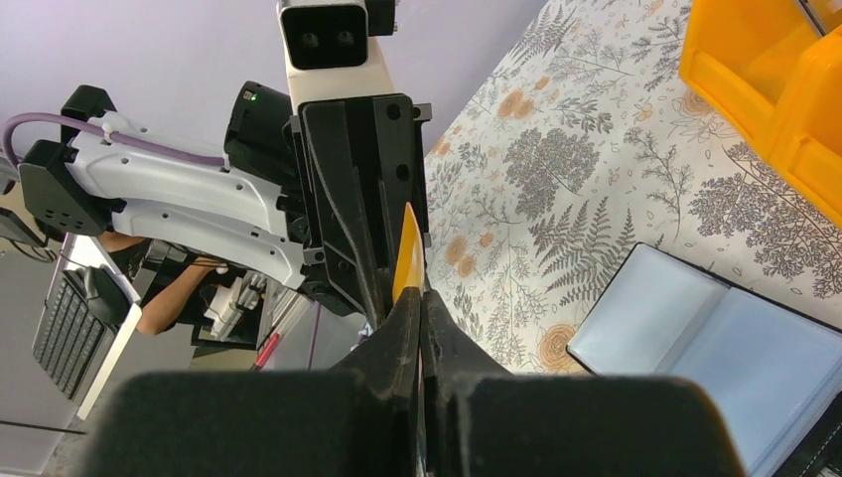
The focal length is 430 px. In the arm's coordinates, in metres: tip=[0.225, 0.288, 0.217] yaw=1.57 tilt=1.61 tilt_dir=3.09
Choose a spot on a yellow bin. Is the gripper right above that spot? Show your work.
Yellow bin: at (762, 67)
Where the gripper would land: (710, 434)
Gap right in the picture ≈ 0.145 m
Gap up in the picture ≈ 0.225 m
Picture right, in the arm's axes = (cos(yaw), sin(yaw)) = (cos(1.57), sin(1.57)) = (0.001, 1.000)
Picture up, in the arm's axes = (-sin(yaw), cos(yaw)) = (-1.000, 0.001)
Move = gap right × picture right + gap up × picture up = 0.145 × (0.001, 1.000) + 0.225 × (-1.000, 0.001) = (-0.225, 0.145) m
Target = tip + move = (0.225, 0.288) + (-0.225, 0.145) = (0.000, 0.433) m
Length of the move = √((-0.225)² + 0.145²) = 0.268 m
Lined up (within 0.02 m)? 0.268 ≥ 0.02, so no
